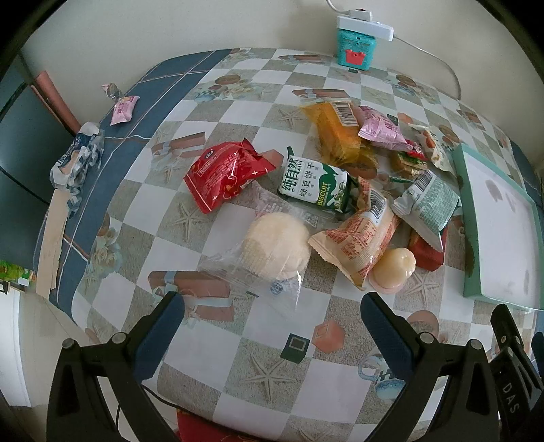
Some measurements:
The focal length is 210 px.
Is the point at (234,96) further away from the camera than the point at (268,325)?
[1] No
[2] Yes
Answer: 2
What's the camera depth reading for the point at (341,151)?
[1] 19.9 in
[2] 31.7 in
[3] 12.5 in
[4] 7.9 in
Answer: 4
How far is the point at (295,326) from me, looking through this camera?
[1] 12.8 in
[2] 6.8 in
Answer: 2
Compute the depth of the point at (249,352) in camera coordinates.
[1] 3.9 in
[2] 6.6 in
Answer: 2
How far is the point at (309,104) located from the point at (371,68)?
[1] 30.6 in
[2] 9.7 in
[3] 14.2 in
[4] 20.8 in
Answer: 2
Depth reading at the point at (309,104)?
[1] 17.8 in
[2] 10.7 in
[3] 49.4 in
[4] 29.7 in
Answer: 2
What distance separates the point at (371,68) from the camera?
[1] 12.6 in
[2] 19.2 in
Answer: 1
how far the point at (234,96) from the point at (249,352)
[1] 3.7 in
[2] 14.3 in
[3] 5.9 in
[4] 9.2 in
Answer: 2
